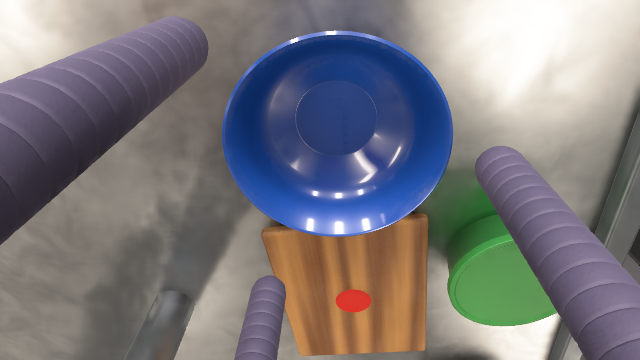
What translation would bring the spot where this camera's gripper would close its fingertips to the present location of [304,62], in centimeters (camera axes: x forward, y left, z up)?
(13.1, 1.1, 9.0)

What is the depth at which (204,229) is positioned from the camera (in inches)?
15.67

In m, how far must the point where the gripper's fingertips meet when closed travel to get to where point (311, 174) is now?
0.190

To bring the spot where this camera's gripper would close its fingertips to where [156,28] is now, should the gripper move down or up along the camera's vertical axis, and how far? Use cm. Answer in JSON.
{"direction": "up", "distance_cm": 3.7}

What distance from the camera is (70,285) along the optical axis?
18.20 inches

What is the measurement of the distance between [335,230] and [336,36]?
16.2cm

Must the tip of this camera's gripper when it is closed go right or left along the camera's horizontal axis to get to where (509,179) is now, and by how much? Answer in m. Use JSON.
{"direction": "right", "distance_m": 0.059}

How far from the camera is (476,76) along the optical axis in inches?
11.47

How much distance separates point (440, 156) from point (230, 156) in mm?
160

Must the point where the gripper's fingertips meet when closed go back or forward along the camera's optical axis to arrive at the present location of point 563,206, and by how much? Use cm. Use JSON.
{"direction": "back", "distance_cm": 4.6}

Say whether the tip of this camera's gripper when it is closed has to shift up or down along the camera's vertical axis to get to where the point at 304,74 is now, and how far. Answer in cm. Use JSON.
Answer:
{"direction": "up", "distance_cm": 8.4}

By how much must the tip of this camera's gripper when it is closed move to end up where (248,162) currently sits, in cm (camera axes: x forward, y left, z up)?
(15.1, 5.9, 1.3)

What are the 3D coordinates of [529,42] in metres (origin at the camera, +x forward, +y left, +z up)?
(0.275, -0.164, 0.108)

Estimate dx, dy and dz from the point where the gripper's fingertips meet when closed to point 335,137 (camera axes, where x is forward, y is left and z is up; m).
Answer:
(0.179, -0.015, 0.037)

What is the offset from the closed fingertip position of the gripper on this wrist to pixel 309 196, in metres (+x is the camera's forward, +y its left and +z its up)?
(0.187, 0.009, -0.017)

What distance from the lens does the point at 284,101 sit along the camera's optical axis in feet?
0.972

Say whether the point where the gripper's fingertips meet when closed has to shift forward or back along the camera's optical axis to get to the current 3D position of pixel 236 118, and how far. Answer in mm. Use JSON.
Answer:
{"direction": "forward", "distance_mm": 122}

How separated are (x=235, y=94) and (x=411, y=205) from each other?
6.40 inches

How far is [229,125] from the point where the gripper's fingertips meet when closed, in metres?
0.138

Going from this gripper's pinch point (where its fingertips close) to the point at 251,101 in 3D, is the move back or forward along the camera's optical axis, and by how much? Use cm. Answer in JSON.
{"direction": "forward", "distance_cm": 13.4}
